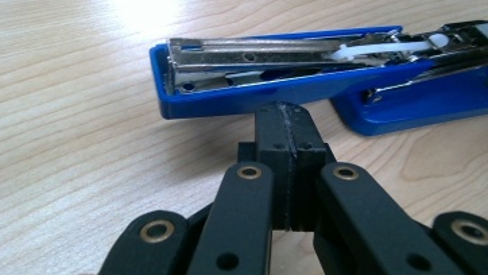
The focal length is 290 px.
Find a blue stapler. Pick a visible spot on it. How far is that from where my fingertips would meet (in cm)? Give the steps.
Where the fingertips would meet: pixel (275, 128), depth: about 11.2 cm
Blue stapler: pixel (401, 80), depth: about 12.8 cm
Ahead = object depth - fingertip depth = 12.8 - 11.2 = 1.6 cm
Right of the fingertips: about 5.7 cm
Down from the fingertips: about -2.1 cm
Straight-line distance = sqrt(ahead^2 + right^2 + down^2) = sqrt(1.6^2 + 5.7^2 + (-2.1)^2) = 6.3 cm
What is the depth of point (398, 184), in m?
0.13
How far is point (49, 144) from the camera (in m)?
0.11
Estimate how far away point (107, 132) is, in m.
0.12
